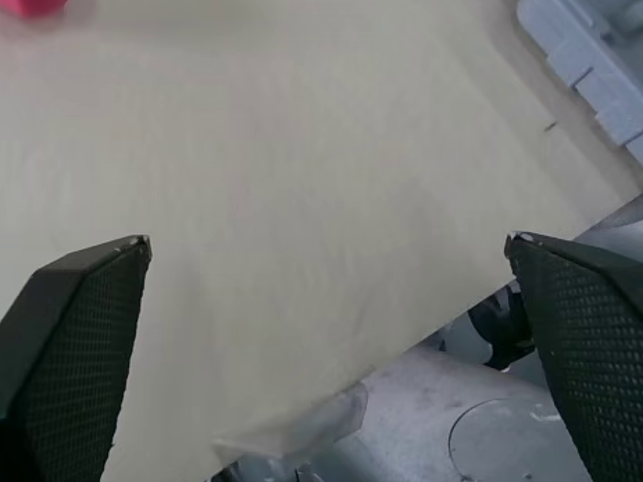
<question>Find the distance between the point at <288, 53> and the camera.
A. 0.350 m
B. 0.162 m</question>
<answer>B</answer>
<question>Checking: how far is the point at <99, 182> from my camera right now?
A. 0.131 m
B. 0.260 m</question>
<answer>A</answer>
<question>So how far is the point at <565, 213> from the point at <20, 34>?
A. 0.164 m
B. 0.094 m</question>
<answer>A</answer>
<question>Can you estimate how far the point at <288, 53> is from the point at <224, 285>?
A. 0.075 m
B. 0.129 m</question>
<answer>A</answer>
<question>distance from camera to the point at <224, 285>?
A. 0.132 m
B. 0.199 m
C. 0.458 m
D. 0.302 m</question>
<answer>A</answer>
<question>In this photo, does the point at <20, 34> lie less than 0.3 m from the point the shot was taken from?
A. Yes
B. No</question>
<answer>A</answer>
